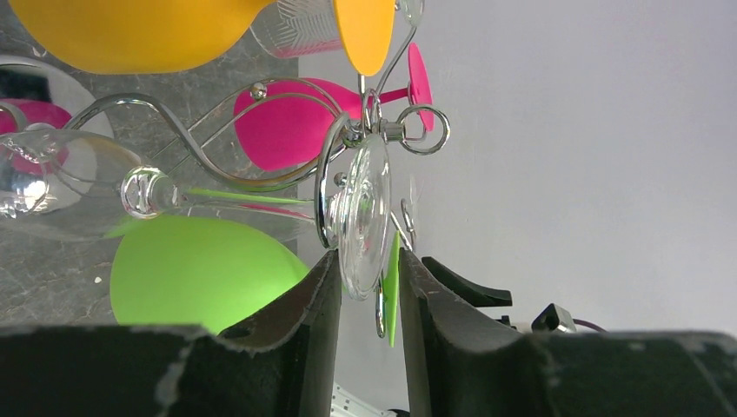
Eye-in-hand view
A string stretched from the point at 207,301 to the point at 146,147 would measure 0.32 meters.
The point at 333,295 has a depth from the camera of 0.11 meters.
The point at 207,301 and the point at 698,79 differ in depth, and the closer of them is the point at 207,301.
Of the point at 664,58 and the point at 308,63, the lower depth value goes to the point at 664,58.
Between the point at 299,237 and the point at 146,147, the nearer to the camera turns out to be the point at 146,147.
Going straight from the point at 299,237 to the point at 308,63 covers 0.40 meters.
